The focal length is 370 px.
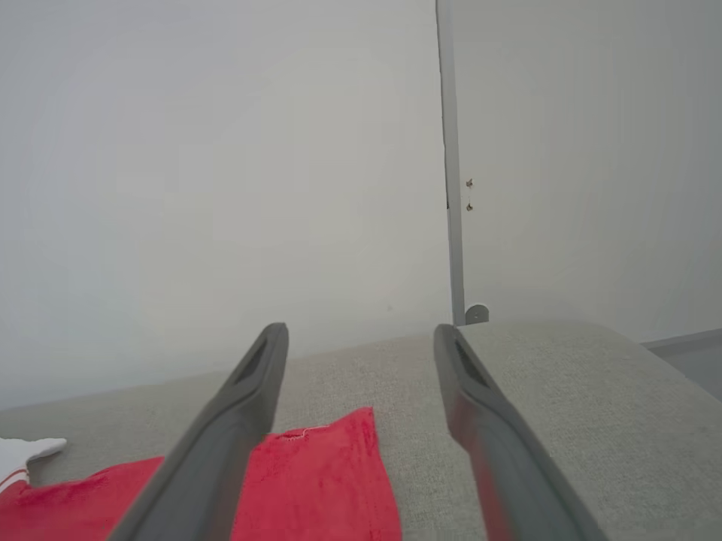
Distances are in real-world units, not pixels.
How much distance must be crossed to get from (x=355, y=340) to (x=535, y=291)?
32.7 centimetres

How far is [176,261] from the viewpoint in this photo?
533 millimetres

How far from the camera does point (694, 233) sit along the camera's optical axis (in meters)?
0.66

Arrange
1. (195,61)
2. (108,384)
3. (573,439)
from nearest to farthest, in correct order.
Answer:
(573,439)
(195,61)
(108,384)

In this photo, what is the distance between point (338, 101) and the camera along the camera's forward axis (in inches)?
19.13

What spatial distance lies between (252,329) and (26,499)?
0.34 meters

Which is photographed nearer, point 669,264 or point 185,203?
point 185,203

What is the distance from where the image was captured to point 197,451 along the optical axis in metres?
0.07

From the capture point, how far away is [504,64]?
0.52 m

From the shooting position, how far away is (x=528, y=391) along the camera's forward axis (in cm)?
31.9

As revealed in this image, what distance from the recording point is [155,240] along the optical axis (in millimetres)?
518

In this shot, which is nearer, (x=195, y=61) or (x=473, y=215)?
(x=195, y=61)

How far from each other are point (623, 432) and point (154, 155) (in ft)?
1.88

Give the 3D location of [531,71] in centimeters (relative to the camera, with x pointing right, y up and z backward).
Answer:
(24.6, 28.7, -52.8)

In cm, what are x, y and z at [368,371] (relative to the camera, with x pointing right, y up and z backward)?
(0.8, -10.3, -37.6)

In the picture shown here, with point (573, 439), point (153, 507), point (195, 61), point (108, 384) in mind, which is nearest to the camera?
point (153, 507)

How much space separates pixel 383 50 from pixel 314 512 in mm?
500

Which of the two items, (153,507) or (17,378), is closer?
(153,507)

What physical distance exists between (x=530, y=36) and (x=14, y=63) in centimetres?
65.8

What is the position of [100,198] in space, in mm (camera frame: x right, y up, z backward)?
(-350, 97, -486)

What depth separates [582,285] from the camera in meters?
0.66

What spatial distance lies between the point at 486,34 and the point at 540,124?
0.15 metres

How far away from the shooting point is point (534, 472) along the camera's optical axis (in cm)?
6.3
